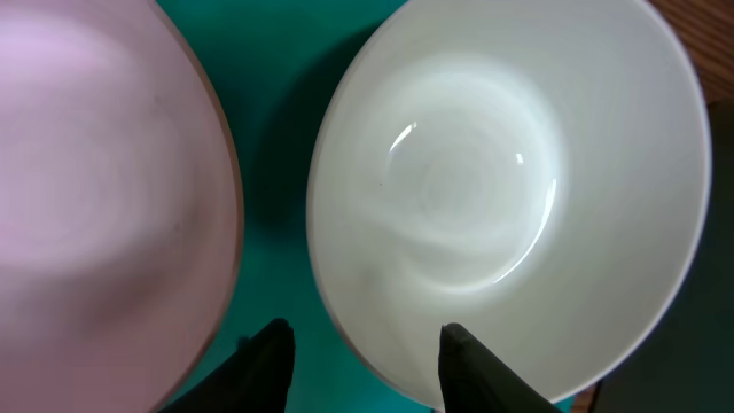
Would shoving the pale-pink bowl at (91, 171) leftward bring it closer to the middle of the picture?
[a] no [b] yes
Answer:
a
If I push the white bowl at (505, 171) from its left side, will it move toward the centre or away from the centre of the photo?
[a] toward the centre [b] away from the centre
Answer:
b
